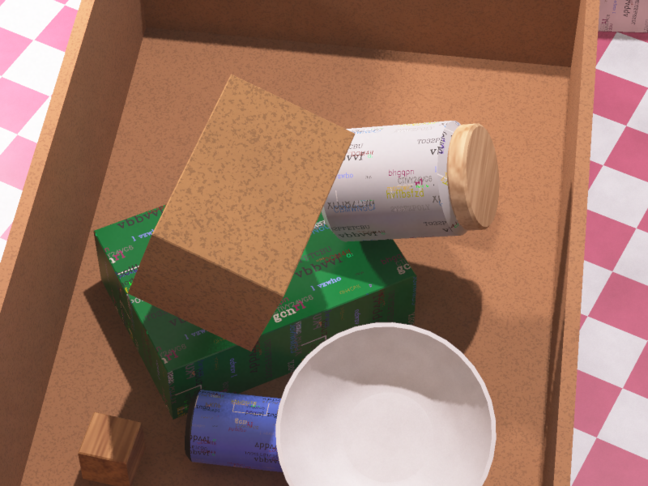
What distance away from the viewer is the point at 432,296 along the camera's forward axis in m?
1.482

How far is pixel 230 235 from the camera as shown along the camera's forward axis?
1.240 meters

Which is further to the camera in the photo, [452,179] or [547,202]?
[547,202]

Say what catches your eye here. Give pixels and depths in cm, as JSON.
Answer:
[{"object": "block", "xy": [112, 449], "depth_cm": 135.1}, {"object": "bowl", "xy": [385, 412], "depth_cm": 133.8}]

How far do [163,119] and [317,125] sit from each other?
1.100ft

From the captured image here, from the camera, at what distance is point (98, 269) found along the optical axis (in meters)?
1.501

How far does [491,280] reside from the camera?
149.2cm

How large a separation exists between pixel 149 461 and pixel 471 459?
0.808 feet

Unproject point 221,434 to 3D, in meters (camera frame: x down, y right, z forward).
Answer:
(0.138, -0.074, 1.347)

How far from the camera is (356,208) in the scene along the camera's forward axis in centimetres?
137.4

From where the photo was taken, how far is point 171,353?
4.500ft

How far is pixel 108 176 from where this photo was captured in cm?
156.2

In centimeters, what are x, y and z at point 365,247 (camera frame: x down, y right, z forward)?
(0.3, 3.2, 143.3)

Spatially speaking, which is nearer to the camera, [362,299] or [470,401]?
[470,401]

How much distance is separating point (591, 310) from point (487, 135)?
184 millimetres

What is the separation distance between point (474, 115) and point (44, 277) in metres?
0.424

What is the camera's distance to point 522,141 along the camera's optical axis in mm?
1585

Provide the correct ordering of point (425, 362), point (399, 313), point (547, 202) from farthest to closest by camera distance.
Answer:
point (547, 202) → point (399, 313) → point (425, 362)
